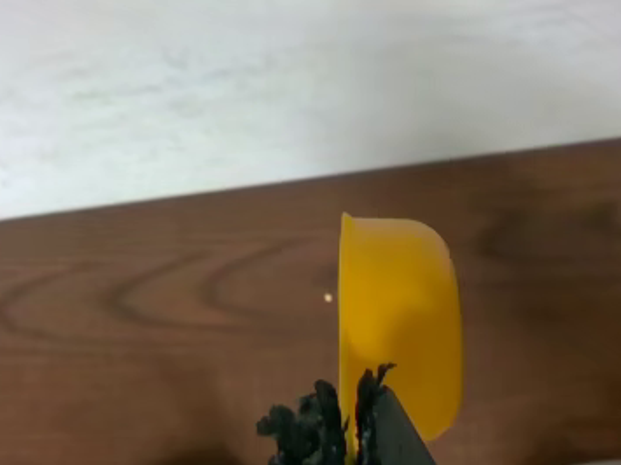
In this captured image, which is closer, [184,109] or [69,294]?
[184,109]

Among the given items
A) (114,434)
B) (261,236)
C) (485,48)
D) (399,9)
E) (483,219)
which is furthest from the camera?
(261,236)

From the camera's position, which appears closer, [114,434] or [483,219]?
[114,434]

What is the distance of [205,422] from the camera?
440mm

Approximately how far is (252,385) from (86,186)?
0.251 meters

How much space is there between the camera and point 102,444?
44.7cm

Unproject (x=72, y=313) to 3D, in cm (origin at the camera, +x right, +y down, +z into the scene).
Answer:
(-21.1, 7.3, 51.3)

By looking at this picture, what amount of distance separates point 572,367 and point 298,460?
0.390m

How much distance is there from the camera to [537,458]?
1.250 feet

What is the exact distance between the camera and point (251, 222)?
0.525 meters

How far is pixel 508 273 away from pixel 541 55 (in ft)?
0.562

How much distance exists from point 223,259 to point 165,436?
0.154 meters

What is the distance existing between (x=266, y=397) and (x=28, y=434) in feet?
0.648

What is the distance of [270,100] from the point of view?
0.454m

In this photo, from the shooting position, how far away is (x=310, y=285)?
48.1cm

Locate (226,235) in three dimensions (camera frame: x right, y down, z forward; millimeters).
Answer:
(-76, 2, 524)

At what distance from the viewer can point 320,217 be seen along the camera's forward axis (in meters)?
0.514

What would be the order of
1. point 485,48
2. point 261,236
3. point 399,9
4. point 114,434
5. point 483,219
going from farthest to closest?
1. point 261,236
2. point 483,219
3. point 114,434
4. point 485,48
5. point 399,9

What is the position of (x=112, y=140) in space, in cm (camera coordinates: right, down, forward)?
(-16.7, -7.8, 48.7)

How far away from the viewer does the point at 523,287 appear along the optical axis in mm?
445

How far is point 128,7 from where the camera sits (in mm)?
379

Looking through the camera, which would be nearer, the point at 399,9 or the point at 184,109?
the point at 399,9

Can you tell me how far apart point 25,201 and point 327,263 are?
0.305 m
